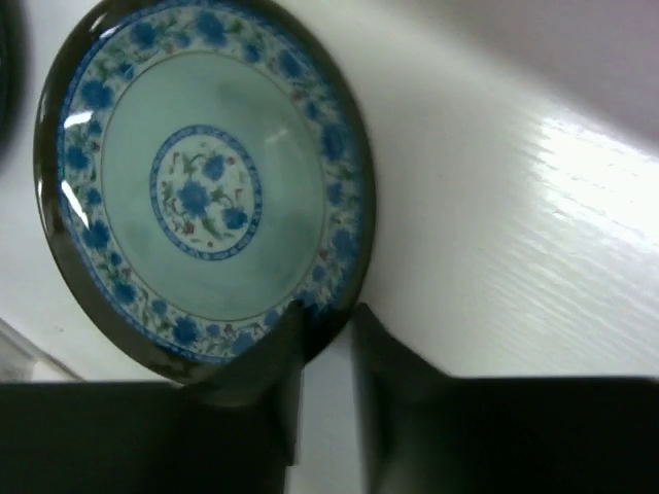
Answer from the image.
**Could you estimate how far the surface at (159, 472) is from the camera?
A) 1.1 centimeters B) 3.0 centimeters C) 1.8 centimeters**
B) 3.0 centimeters

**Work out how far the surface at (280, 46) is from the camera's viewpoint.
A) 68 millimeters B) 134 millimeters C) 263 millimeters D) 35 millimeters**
B) 134 millimeters

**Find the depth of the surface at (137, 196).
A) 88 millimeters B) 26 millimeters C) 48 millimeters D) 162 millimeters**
D) 162 millimeters

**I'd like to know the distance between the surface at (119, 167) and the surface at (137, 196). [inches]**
0.5 inches.

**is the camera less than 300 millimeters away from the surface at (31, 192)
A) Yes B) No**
A) Yes

